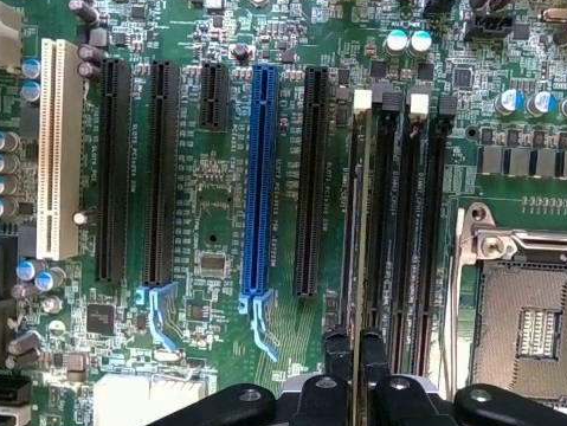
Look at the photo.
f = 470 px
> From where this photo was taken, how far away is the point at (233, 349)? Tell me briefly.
Maybe 7.8 inches.
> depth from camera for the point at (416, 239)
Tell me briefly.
It's 7.3 inches away.
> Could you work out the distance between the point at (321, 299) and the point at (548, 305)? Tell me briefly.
Estimated: 3.6 inches.
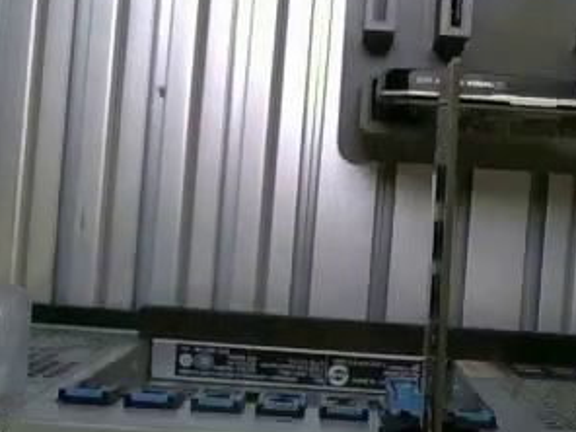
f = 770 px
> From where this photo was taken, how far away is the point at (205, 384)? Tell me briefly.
Maybe 14.6 inches.
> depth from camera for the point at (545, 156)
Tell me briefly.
It's 14.8 inches away.
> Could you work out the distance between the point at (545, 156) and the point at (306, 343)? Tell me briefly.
Estimated: 6.0 inches.
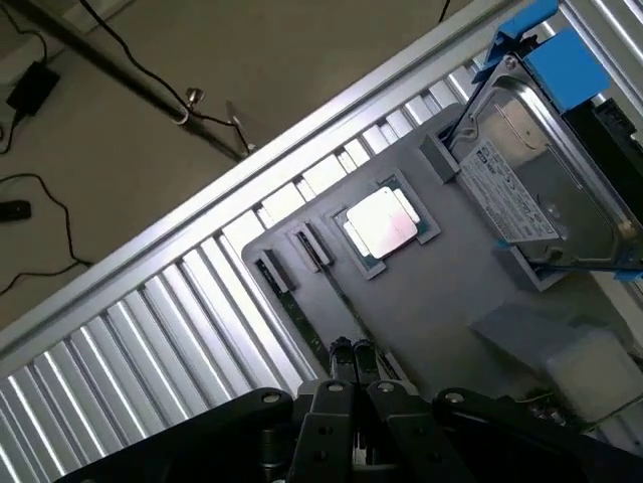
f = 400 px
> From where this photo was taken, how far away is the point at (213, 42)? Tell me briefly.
Maybe 50.4 inches.
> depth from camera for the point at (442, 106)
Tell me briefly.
It's 12.0 inches away.
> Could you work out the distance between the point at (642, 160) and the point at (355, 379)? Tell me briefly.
Estimated: 5.1 inches.
